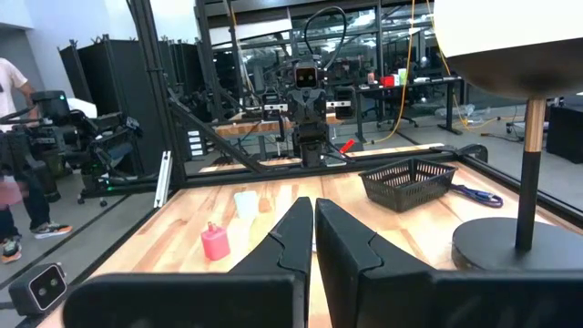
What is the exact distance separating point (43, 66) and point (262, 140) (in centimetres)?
350.0

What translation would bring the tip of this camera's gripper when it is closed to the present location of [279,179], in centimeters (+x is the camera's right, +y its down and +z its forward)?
(-3.9, 2.7, 66.0)

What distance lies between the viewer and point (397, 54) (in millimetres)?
4281

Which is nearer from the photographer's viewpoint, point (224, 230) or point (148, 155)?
point (224, 230)

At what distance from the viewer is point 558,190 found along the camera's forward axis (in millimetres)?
2333

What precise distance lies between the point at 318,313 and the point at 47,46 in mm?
4639

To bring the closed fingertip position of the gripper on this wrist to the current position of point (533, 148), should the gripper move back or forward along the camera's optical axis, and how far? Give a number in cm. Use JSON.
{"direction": "forward", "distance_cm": 20.2}

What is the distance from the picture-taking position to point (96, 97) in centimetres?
331.3

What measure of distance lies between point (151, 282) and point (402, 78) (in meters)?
4.52

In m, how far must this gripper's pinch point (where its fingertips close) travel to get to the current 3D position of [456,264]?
0.34

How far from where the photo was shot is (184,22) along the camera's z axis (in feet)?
12.50

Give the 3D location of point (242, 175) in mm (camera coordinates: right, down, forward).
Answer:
(-125, 34, 782)

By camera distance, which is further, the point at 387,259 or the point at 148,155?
the point at 148,155

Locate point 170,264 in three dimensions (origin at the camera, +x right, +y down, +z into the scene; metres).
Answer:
(-0.183, 0.157, 0.451)

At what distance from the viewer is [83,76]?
3.32 meters

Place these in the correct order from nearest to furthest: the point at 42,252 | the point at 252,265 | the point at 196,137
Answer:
the point at 252,265
the point at 196,137
the point at 42,252

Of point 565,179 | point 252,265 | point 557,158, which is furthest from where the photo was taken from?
point 557,158

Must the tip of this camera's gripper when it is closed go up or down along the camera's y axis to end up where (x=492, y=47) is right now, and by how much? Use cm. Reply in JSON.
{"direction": "up", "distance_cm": 11.8}

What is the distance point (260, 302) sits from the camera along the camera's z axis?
3.4 centimetres

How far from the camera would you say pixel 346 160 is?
2.547ft

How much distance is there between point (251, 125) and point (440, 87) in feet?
13.35

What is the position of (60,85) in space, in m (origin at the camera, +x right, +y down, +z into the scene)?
(-2.849, -0.955, 3.642)

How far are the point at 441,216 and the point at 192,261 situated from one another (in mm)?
409

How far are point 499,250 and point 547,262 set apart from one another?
0.04 metres

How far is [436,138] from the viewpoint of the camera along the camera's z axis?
4045mm

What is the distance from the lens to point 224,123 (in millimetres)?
1897

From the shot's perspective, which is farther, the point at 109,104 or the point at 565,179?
the point at 109,104
